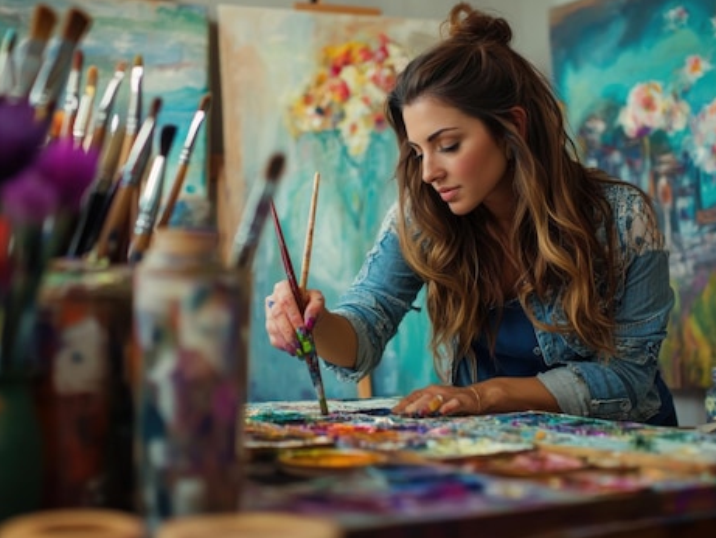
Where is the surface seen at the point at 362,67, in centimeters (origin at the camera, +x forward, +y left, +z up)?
(367, -2, 72)

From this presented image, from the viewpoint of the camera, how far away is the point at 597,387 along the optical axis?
1775 millimetres

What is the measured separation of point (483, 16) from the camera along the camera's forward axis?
7.02 ft

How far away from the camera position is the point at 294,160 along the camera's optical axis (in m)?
3.56

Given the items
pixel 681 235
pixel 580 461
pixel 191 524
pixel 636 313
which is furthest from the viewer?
pixel 681 235

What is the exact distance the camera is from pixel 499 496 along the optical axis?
0.86 meters

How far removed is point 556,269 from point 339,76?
1.87 metres

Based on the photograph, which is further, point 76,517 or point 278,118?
point 278,118

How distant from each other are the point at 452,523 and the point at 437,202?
4.63 feet

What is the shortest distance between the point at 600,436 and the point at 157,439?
662 millimetres

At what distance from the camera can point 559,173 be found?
2.03 meters

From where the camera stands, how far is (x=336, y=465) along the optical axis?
100cm

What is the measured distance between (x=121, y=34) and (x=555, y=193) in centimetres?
191

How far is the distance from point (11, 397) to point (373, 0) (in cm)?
332

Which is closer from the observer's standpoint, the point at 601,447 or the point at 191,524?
the point at 191,524

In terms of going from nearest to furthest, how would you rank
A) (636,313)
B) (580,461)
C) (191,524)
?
(191,524), (580,461), (636,313)

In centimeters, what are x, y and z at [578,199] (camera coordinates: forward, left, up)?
(203, -44, 14)

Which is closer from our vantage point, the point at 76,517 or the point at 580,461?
the point at 76,517

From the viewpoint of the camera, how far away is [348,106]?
11.9 feet

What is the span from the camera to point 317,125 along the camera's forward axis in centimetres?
360

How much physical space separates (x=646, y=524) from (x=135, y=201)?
649mm

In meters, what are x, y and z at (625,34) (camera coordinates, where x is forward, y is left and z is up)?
(3.40, -0.89, 0.78)

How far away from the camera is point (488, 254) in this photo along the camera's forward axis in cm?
212
